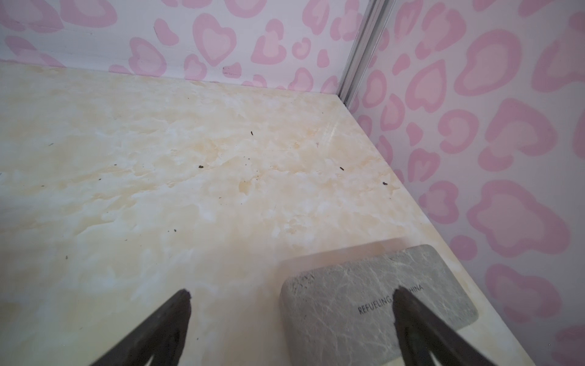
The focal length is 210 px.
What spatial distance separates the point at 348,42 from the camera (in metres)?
0.435

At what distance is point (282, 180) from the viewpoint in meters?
0.267

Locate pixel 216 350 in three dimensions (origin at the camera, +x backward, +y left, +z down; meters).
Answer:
(-0.147, 0.053, 0.112)

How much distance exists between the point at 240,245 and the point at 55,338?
0.130 meters

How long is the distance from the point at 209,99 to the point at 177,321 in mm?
334

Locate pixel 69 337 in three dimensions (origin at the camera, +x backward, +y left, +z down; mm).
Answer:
(-134, 146, 95)

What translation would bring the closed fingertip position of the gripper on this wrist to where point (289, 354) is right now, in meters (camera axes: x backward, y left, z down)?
(-0.060, 0.000, 0.070)

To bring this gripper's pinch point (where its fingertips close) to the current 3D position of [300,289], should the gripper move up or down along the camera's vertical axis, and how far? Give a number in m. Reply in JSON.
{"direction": "down", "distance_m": 0.023}

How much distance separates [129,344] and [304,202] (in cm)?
20.1

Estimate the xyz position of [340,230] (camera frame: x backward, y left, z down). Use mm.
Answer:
(-236, -57, 51)

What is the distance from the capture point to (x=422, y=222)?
27.5cm

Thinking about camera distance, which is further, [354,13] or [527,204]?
[354,13]

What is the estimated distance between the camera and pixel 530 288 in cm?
24.1

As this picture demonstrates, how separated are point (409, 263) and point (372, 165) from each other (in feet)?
0.568

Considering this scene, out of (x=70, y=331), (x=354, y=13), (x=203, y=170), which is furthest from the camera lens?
(x=354, y=13)

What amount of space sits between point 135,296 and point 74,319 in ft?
0.114

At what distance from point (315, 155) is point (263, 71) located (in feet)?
0.774

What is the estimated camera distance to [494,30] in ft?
0.843

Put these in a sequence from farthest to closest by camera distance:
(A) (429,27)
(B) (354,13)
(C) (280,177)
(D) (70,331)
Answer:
(B) (354,13), (A) (429,27), (C) (280,177), (D) (70,331)

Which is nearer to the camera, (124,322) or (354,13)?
(124,322)

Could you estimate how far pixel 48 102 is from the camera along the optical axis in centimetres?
26.1

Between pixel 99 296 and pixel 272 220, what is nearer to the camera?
pixel 99 296

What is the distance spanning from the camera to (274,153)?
29.6 centimetres

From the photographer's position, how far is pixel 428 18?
0.329 m

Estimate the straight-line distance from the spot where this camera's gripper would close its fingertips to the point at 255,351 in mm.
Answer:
90

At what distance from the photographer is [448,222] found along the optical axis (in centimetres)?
32.1

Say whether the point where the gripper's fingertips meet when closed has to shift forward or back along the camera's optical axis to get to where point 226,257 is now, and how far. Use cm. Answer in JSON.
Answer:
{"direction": "forward", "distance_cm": 9.4}
